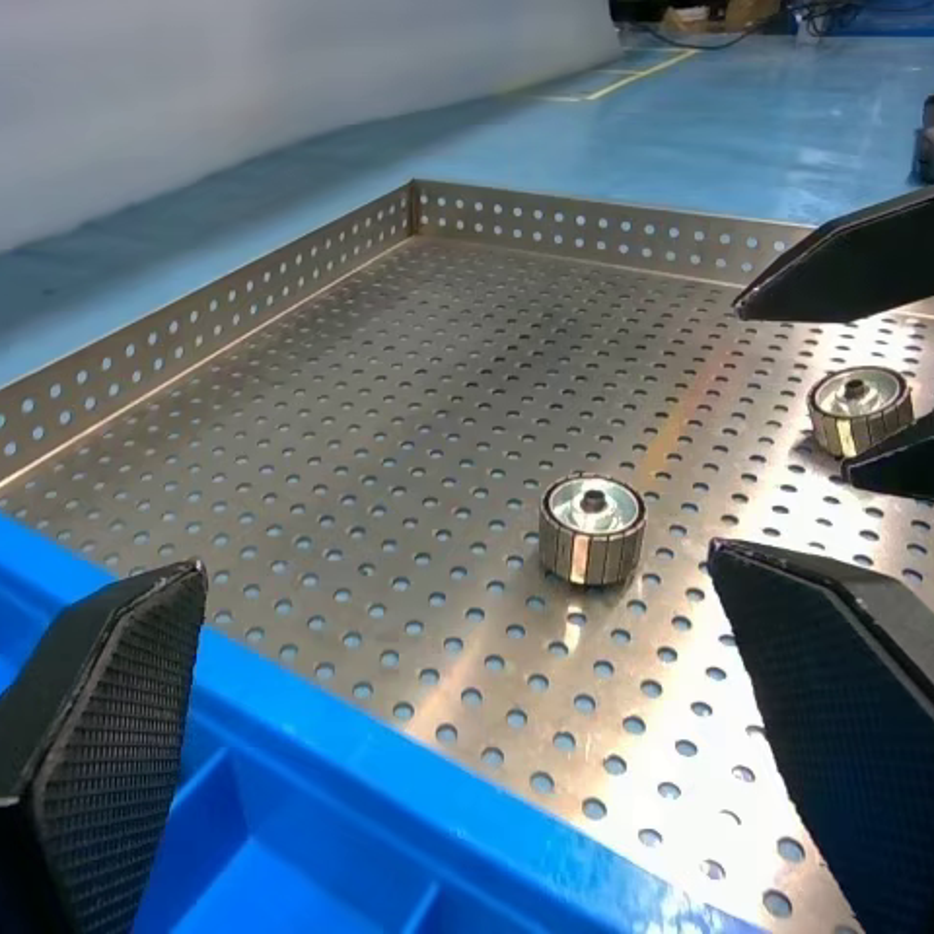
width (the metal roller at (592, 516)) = 33 millimetres.
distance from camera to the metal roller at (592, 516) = 259 millimetres.
